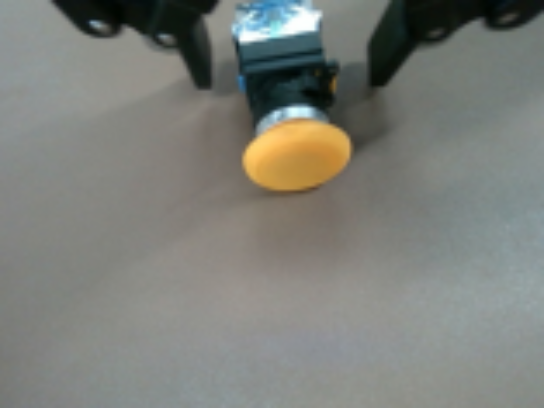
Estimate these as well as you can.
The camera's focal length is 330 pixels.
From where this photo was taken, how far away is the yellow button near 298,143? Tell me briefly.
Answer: Roughly 113 millimeters from the viewpoint.
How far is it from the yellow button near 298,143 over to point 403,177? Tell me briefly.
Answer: 50 millimeters or so.
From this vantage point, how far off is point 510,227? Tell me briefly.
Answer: Looks like 121 millimeters.
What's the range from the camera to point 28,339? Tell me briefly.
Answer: Maybe 125 millimeters.
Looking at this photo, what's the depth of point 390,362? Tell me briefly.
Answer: The depth is 110 millimeters.
